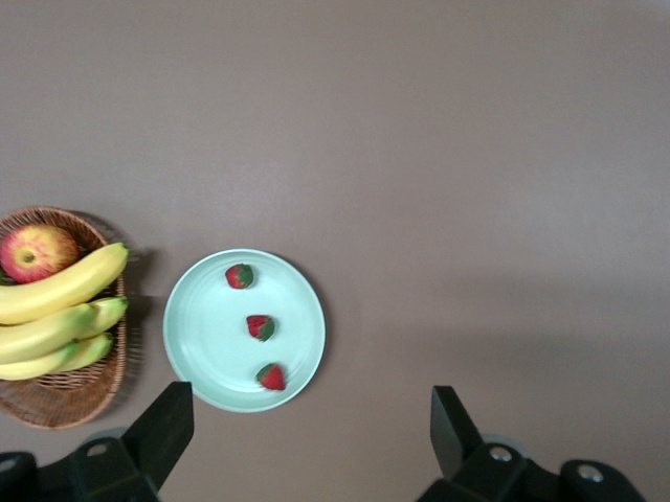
<question>To reach the small red green-capped strawberry at pixel (270, 377), does the basket at pixel (66, 400) need to go left or right, judging by the image? Answer in JSON.</question>
<answer>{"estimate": "right"}</answer>
<question>State whether the basket at pixel (66, 400) lies to the right or left of the pale mint-green plate at pixel (215, 355) as seen in the image. Answer in JSON.</question>
<answer>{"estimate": "left"}</answer>
<question>To end up at the pale mint-green plate at pixel (215, 355), should the banana at pixel (75, 284) be nudged left or right? Answer in JSON.</question>
<answer>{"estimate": "right"}</answer>
<question>The basket at pixel (66, 400) doesn't move. Which direction in the frame, up or down, does the banana at pixel (75, 284) have to travel to reach it? Answer in JSON.</question>
<answer>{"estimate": "down"}</answer>
<question>Does the small red green-capped strawberry at pixel (270, 377) measure under 0.51 inches across? Answer in JSON.</question>
<answer>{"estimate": false}</answer>
<question>Toward the banana at pixel (75, 284) in the image: is the small red green-capped strawberry at pixel (270, 377) moved up or down? Answer in JSON.</question>
<answer>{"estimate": "up"}</answer>
